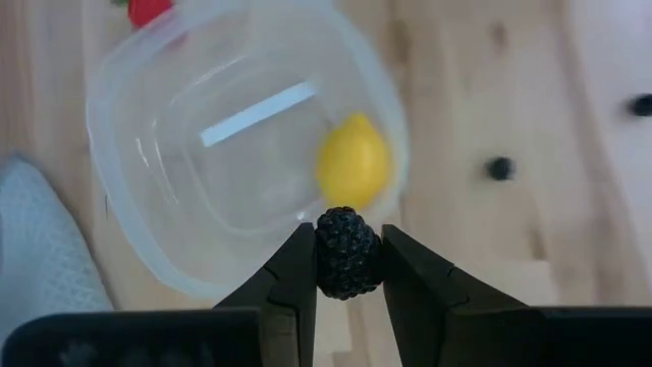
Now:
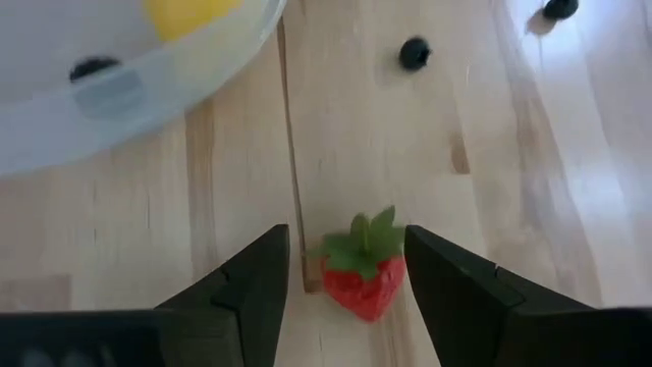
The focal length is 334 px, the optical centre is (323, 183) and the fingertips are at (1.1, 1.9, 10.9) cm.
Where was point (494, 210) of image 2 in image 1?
[572, 289]
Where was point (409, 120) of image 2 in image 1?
[495, 219]
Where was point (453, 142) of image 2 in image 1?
[532, 234]
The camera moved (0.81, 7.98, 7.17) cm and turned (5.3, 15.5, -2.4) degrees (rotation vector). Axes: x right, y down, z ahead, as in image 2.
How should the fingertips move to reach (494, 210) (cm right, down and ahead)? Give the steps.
In image 1: (572, 289)
Lens distortion: small
Without the rotation = (572, 289) rotated by (-5.3, -15.5, 2.4) degrees = (453, 314)
Disparity in y = 314 - 210 = 104 px
Pixels from centre = 314 - 183 = 131 px
Depth = (focal length × move down - pixels from centre × move ahead) / disparity = (334 × 7.98 - 131 × 7.17) / 104 = (2665.32 - 939.27) / 104 = 1726.05 / 104 = 16.6 cm
Right of the camera = (x - centre x) × depth / focal length = (494 - 323) × 16.6 / 334 = 8.5 cm
Down from the camera = (y - centre y) × depth / focal length = (210 - 183) × 16.6 / 334 = 1.3 cm
From the fingertips = (right, down, depth) - fingertips = (8.5, 1.3, 16.6) - (1.1, 1.9, 10.9) = (7.4, -0.6, 5.7) cm
Between the fingers? no
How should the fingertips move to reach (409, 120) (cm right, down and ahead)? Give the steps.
In image 1: (495, 219)
Lens distortion: small
Without the rotation = (495, 219) rotated by (-5.3, -15.5, 2.4) degrees = (392, 251)
Disparity in y = 251 - 120 = 131 px
Pixels from centre = 251 - 183 = 68 px
Depth = (focal length × move down - pixels from centre × move ahead) / disparity = (334 × 7.98 - 68 × 7.17) / 131 = (2665.32 - 487.56) / 131 = 2177.76 / 131 = 16.6 cm
Right of the camera = (x - centre x) × depth / focal length = (409 - 323) × 16.6 / 334 = 4.3 cm
Down from the camera = (y - centre y) × depth / focal length = (120 - 183) × 16.6 / 334 = -3.1 cm
From the fingertips = (right, down, depth) - fingertips = (4.3, -3.1, 16.6) - (1.1, 1.9, 10.9) = (3.2, -5.0, 5.7) cm
Between the fingers? no
